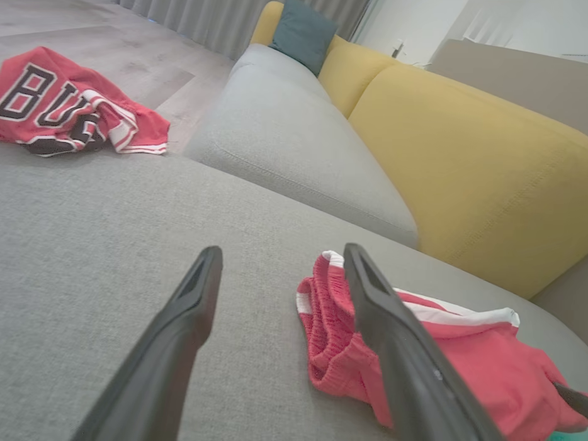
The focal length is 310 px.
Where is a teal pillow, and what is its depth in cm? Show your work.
Pixel: (305, 29)
Opposite edges: (279, 20), (326, 49)
Apparent size = √((326 - 279)² + (49 - 20)²) = 55 px
True size ≈ 43.1 cm
Distance from the camera = focal length · true size / apparent size = 310 · 43.1 / 55 = 242.9 cm
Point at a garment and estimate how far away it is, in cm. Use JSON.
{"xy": [47, 106], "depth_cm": 27.8}
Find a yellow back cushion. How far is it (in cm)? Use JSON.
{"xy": [515, 190], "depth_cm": 60.7}
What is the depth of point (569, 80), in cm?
88.1
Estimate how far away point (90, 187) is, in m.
0.275
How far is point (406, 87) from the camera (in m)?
1.150
